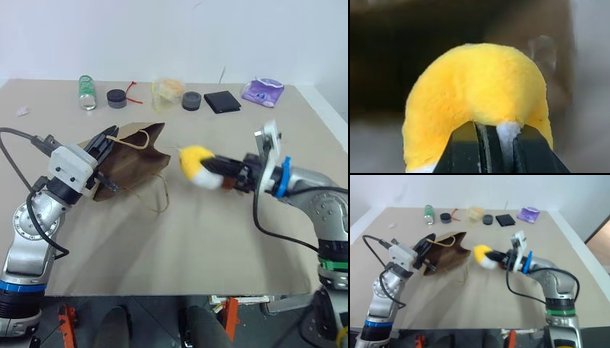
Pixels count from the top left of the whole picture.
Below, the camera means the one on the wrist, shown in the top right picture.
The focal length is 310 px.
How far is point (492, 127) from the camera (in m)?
0.085
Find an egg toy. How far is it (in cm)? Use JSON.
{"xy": [473, 95], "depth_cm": 9.5}
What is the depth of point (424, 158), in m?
0.099
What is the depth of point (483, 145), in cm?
7.8
